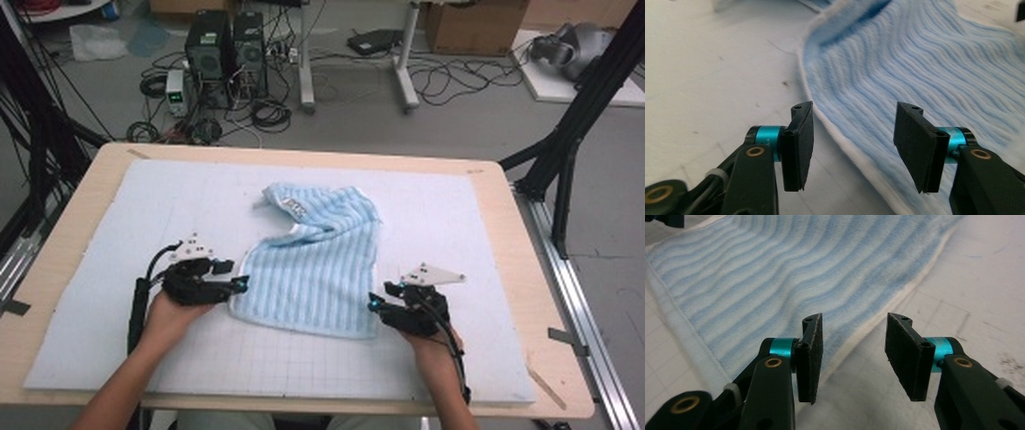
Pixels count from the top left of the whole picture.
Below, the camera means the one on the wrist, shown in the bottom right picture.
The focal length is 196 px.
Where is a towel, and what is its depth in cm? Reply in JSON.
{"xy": [779, 272], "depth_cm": 18.1}
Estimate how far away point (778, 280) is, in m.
0.176
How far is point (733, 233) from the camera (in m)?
0.233
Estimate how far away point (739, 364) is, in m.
0.133
